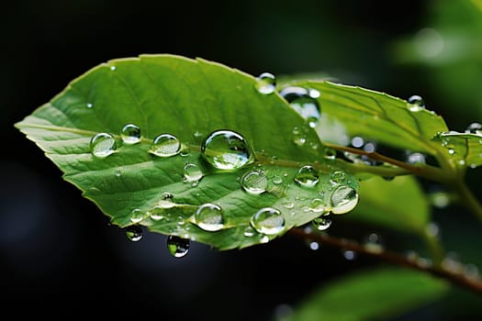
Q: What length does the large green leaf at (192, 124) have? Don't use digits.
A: Five centimetres
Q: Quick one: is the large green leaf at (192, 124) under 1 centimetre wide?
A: No
